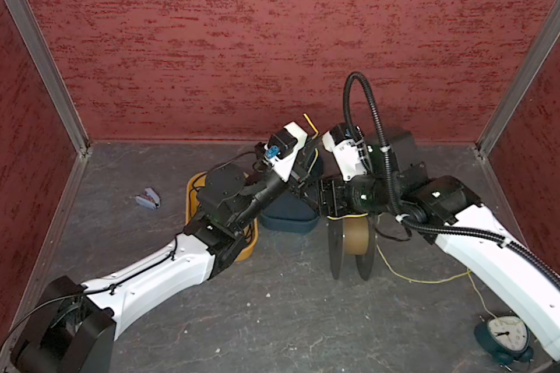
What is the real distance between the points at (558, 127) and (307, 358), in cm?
77.0
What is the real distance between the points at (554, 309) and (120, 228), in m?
0.910
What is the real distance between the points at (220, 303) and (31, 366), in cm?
50.2
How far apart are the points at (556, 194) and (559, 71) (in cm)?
28.2
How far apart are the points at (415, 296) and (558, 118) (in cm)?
53.1
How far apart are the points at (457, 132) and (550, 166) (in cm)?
29.7
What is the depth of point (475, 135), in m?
1.255
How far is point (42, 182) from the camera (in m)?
1.075
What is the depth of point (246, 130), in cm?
123.4
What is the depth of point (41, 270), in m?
1.038
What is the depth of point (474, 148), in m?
1.256
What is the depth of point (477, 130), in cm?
123.0
